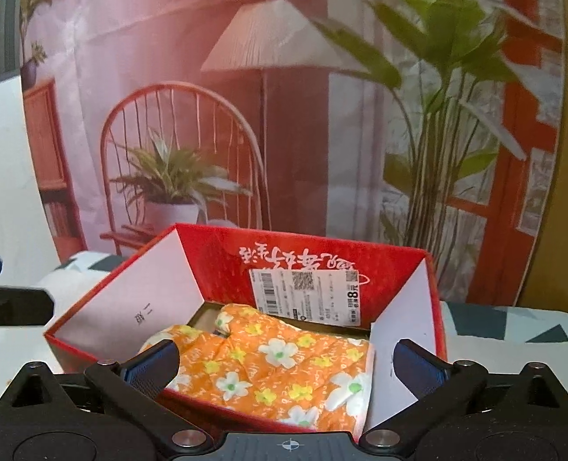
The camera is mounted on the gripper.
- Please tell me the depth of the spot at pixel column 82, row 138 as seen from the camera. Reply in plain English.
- It's about 68.0 cm away.
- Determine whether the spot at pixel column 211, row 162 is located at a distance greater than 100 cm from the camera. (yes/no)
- No.
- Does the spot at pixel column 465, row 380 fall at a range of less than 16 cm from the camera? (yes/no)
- Yes.
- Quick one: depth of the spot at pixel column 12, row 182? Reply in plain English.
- It's 86.1 cm away.
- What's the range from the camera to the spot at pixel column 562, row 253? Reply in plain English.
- Roughly 43.8 cm.
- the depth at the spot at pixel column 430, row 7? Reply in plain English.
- About 38.6 cm.
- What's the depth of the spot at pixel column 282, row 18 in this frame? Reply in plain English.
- I'd say 46.3 cm.
